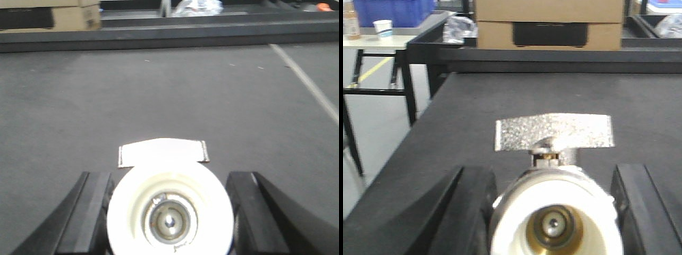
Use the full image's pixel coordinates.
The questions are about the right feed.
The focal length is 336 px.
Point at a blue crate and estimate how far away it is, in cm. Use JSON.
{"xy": [388, 0], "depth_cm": 147.5}
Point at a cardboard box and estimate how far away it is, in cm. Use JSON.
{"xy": [549, 12], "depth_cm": 100.8}
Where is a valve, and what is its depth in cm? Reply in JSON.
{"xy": [556, 231], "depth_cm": 10.6}
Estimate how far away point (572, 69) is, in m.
1.053
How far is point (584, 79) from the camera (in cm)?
101.6
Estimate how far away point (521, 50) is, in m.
1.025
